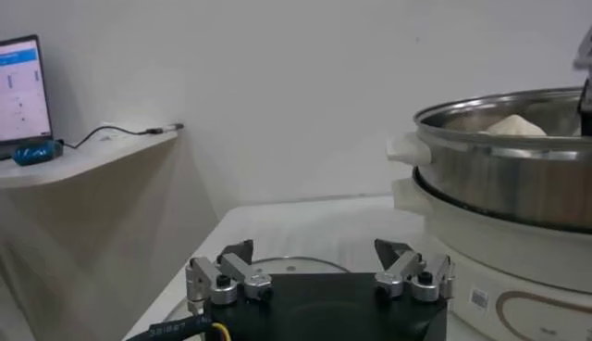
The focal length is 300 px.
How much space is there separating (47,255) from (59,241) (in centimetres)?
7.7

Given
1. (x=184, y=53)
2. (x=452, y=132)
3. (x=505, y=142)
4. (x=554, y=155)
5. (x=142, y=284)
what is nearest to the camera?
(x=554, y=155)

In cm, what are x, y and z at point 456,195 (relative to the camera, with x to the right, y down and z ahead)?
(15.4, 2.1, 29.5)

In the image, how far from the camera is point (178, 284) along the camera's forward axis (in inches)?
19.36

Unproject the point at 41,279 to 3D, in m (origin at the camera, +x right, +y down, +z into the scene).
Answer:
(-0.820, 0.336, 0.957)

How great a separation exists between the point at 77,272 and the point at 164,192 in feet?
1.432

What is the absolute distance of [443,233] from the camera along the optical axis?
0.327m

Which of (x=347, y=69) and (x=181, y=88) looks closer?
(x=347, y=69)

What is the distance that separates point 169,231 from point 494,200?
785 mm

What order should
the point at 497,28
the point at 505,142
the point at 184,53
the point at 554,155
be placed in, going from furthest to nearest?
1. the point at 184,53
2. the point at 497,28
3. the point at 505,142
4. the point at 554,155

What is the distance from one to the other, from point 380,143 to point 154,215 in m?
0.619

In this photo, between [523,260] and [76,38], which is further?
[76,38]

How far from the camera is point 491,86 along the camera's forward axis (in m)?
0.609

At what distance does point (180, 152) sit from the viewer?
2.486 ft

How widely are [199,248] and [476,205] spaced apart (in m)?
0.488

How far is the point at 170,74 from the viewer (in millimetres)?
704

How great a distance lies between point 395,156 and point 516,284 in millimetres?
162

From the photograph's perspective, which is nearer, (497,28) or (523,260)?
(523,260)

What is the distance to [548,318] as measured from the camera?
256 millimetres

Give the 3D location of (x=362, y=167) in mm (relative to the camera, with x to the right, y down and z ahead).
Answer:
(146, -14, 701)

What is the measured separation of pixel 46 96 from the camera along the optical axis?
717 millimetres

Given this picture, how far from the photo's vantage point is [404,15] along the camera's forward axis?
0.596 meters

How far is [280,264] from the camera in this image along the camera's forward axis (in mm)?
491
